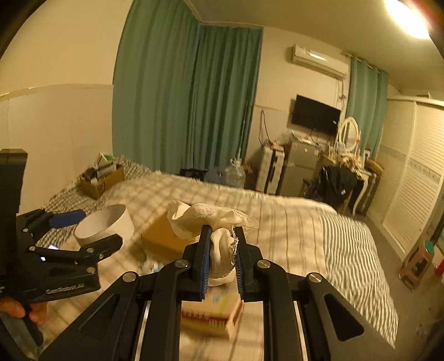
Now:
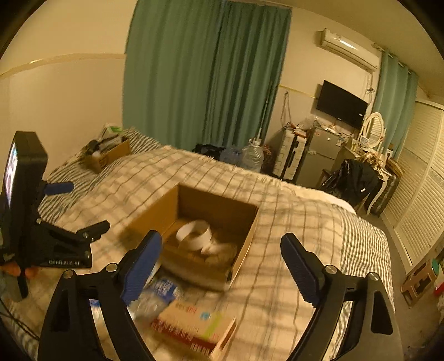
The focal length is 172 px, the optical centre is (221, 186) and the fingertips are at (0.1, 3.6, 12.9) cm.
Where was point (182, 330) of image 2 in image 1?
[199, 313]
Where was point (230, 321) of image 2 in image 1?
[237, 300]
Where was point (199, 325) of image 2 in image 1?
[212, 306]
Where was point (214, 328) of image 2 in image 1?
[225, 307]
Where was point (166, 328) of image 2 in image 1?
[185, 313]
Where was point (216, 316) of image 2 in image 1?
[225, 298]
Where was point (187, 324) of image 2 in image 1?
[202, 307]
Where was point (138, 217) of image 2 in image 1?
[143, 233]
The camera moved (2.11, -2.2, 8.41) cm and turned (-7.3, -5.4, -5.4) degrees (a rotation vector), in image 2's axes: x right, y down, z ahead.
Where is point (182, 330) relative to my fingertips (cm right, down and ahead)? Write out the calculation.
In image 1: (199, 313)
Lens distortion: too large to triangulate
Depth ~ 16.4 cm
Right of the camera ~ -5.3 cm
Down from the camera ~ 19.4 cm
Offset = (right, down, depth) - fingertips = (-5.3, 19.4, 16.4) - (0.1, 3.6, 12.9) = (-5.4, 15.8, 3.5) cm
Between the fingers? no
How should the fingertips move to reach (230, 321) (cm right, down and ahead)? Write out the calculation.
In image 1: (237, 300)
Lens distortion: too large to triangulate
Depth ~ 17.8 cm
Right of the camera ~ 1.2 cm
Down from the camera ~ 18.2 cm
Offset = (right, down, depth) - fingertips = (1.2, 18.2, 17.8) - (0.1, 3.6, 12.9) = (1.1, 14.6, 4.9) cm
Between the fingers? no
